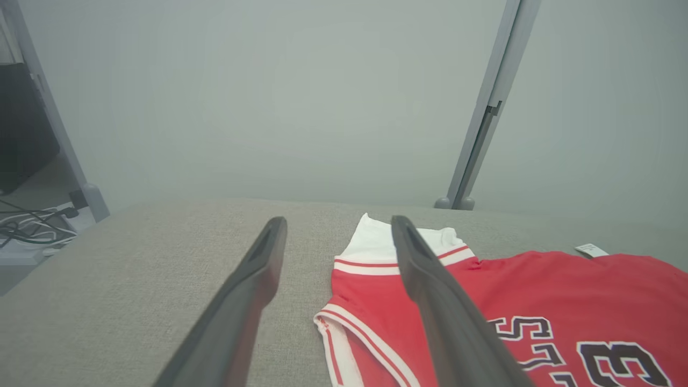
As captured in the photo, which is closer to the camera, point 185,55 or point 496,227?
point 496,227

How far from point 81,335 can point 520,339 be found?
0.379 m

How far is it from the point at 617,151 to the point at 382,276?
0.838 metres

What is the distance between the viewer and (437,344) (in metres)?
0.068

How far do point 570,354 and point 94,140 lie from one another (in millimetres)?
937

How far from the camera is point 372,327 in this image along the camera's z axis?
0.224 meters

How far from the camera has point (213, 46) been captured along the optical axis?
53.0 centimetres

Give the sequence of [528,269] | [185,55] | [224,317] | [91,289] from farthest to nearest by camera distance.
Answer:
1. [185,55]
2. [528,269]
3. [91,289]
4. [224,317]

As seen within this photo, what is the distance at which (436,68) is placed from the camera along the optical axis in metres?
0.575

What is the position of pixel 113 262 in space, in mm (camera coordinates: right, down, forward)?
(-261, 64, 285)

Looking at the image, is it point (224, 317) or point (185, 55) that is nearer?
point (224, 317)

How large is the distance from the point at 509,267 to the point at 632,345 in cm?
12.2

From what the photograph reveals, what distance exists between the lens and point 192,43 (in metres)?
0.525

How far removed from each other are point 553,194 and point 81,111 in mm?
1240

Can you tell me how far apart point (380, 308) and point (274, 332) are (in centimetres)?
9.6

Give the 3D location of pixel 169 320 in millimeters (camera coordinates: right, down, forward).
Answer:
(-155, 101, 226)

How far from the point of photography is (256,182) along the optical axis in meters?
0.691

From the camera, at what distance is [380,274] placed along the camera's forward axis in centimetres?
27.6

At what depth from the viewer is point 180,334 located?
0.215m

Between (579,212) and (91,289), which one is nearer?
(91,289)

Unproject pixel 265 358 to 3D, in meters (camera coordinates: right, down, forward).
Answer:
(-0.062, 0.120, 0.204)

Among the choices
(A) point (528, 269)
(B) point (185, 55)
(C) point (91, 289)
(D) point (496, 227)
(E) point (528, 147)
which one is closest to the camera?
(C) point (91, 289)

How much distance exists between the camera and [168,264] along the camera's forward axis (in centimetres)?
28.5
